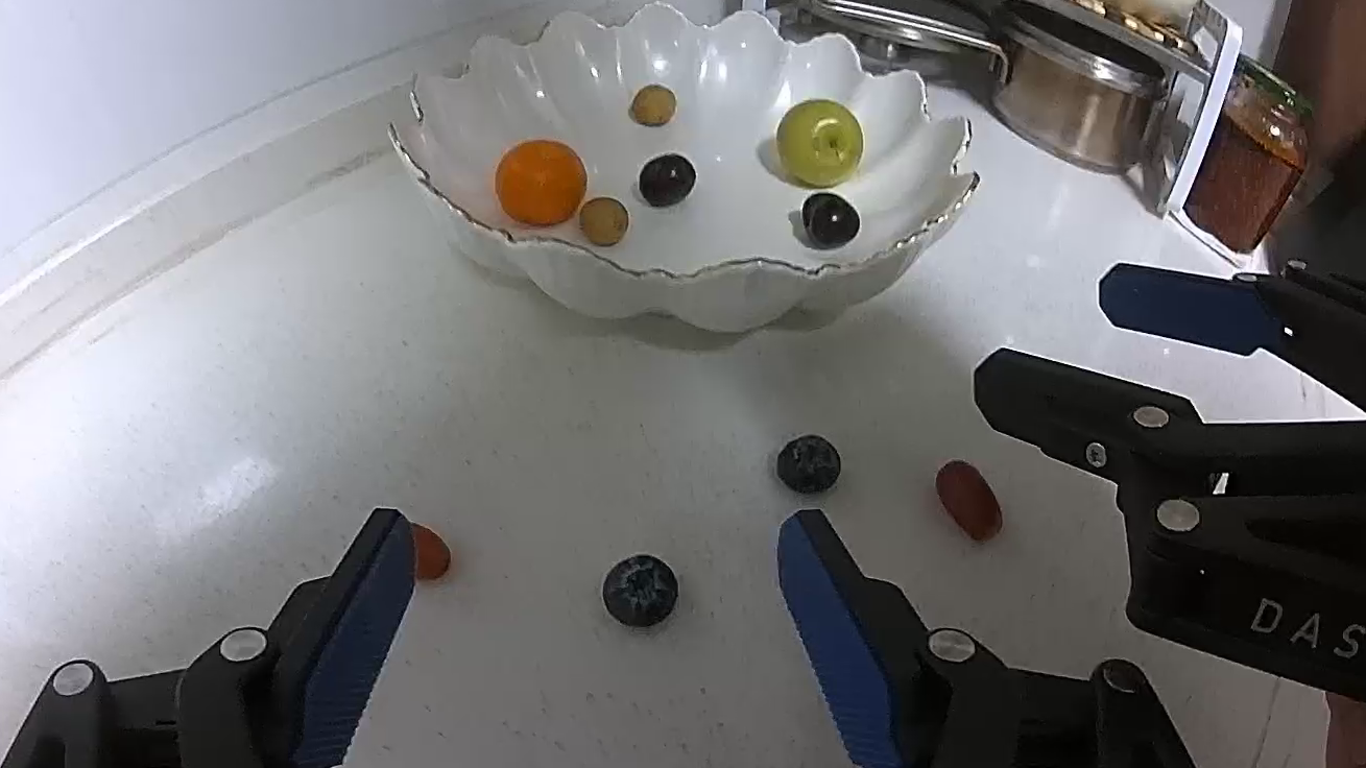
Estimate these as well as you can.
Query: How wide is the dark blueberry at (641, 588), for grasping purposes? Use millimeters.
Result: Approximately 22 millimeters.
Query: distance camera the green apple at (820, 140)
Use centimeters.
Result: Approximately 30.5 centimeters.
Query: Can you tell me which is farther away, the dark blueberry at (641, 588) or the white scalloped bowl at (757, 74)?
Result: The white scalloped bowl.
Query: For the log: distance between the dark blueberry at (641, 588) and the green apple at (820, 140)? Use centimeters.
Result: Approximately 24.1 centimeters.
